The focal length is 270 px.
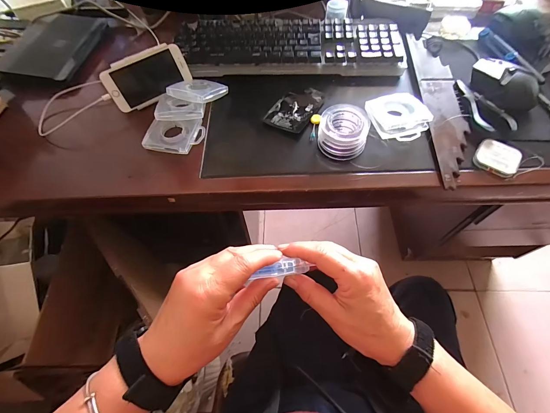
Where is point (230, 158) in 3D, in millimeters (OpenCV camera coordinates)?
(-70, -75, 426)

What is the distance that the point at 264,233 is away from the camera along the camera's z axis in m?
1.179

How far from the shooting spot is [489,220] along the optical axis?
128.5 cm

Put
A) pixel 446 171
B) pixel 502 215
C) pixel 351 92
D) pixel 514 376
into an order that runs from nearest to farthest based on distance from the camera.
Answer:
pixel 446 171 < pixel 351 92 < pixel 514 376 < pixel 502 215

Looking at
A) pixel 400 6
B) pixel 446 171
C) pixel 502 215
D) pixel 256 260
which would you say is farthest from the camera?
pixel 502 215

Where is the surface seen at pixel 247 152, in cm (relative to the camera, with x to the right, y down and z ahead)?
(-4.4, -8.5, 43.1)

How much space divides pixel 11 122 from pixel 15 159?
0.083m

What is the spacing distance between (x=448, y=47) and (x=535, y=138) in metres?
0.233

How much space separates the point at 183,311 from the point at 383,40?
0.536 m

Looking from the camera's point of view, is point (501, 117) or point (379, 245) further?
point (379, 245)

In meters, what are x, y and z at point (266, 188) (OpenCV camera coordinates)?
(-0.012, -0.026, 0.390)

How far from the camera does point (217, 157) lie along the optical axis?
1.397 feet

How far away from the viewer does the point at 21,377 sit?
0.465 m

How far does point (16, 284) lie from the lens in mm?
479

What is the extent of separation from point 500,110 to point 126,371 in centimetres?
59.3

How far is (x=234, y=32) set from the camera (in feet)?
1.722

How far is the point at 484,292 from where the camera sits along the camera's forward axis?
1046 millimetres

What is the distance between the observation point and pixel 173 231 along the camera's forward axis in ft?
3.015

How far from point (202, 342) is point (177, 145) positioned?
11.93 inches

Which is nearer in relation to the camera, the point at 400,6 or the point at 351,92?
the point at 351,92

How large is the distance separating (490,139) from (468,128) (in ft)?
0.110

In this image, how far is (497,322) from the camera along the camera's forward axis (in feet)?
3.297

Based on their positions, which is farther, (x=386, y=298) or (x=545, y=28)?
(x=545, y=28)
